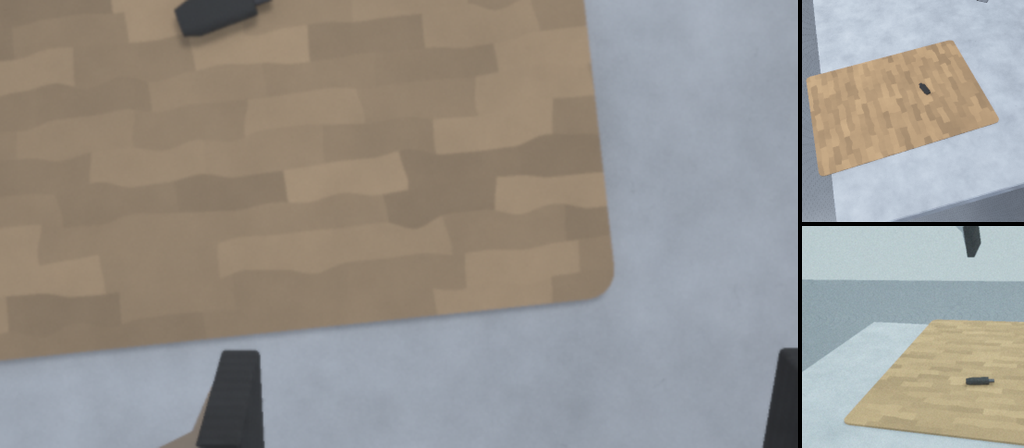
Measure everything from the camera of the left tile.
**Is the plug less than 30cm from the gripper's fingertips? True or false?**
true

